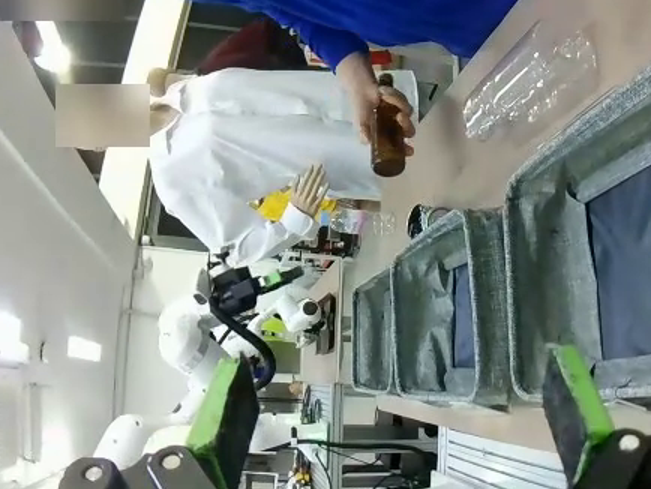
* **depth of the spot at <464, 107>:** 0.82 meters
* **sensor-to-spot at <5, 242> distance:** 2.72 meters
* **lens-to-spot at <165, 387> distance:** 5.37 meters
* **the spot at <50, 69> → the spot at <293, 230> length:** 4.22 meters
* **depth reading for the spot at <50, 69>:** 4.41 meters
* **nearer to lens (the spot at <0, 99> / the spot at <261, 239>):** The spot at <261, 239>
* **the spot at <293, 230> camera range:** 1.37 meters
